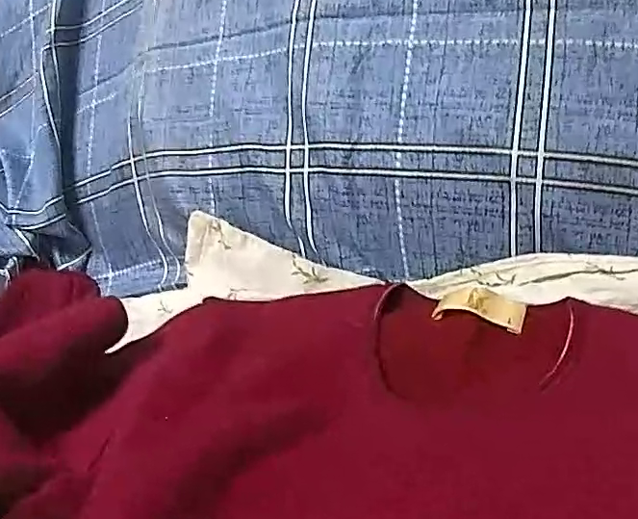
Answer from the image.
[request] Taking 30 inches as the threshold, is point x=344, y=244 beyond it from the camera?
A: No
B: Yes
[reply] A
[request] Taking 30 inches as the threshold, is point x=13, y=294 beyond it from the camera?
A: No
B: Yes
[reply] A
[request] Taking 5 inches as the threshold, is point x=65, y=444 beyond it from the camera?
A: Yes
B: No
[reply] A
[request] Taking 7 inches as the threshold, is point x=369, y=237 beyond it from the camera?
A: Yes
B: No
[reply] A
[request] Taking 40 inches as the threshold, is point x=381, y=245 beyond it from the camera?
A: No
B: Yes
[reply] A
